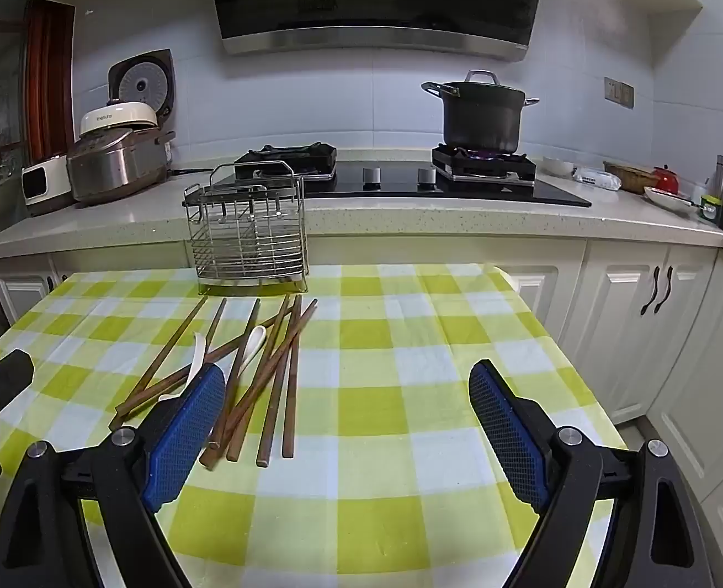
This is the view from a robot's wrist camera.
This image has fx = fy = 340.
Input: What is the distance between the camera and the dark lidded pot seen at 481,117?
[A] 6443 mm
[B] 2972 mm
[C] 1371 mm
[D] 632 mm
Output: [D]
Input: How distant is the pale stone counter seen at 401,224 from pixel 115,43?
[A] 702 mm
[B] 1244 mm
[C] 3910 mm
[D] 2206 mm
Output: [B]
Input: Quick check: how far is the dark lidded pot seen at 481,117 from pixel 269,275?
[A] 333 mm
[B] 200 mm
[C] 557 mm
Output: [C]
